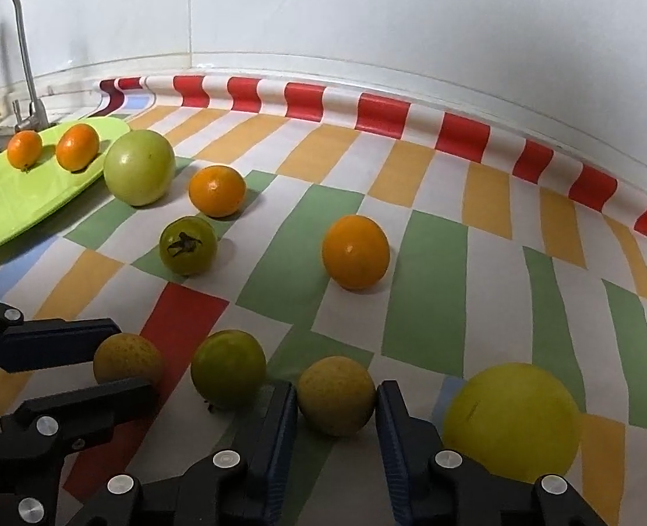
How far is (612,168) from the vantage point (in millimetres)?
251

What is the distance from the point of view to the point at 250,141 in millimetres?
291

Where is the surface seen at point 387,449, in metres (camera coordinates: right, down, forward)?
(0.018, 0.052, 0.089)

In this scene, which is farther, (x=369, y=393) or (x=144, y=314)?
(x=144, y=314)

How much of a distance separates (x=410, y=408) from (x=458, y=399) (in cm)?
2.9

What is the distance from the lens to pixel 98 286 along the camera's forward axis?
16.4 centimetres

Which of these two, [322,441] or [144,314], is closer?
[322,441]

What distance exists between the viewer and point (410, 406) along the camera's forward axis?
130 mm

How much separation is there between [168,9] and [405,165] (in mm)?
325

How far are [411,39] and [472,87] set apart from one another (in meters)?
0.069

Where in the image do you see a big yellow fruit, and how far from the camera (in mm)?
[512, 422], 84 mm

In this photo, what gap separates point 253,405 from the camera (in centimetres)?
12.6

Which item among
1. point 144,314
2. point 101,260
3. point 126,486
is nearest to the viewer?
point 126,486

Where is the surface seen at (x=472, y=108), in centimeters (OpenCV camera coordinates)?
(13.2, -14.2, 28.4)

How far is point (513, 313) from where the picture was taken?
16.9 centimetres

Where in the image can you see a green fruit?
[227,369]

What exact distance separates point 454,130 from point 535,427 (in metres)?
0.265

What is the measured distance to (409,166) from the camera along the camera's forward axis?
0.275m

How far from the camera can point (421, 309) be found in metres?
0.168
